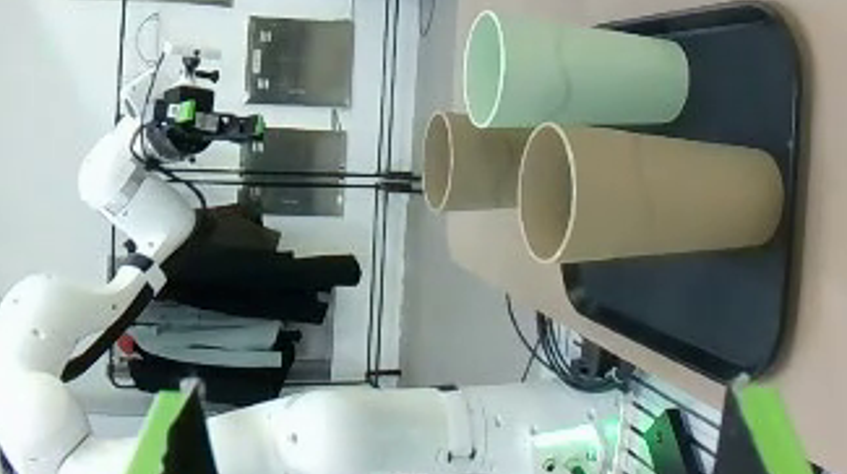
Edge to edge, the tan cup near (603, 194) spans 7.1 cm.
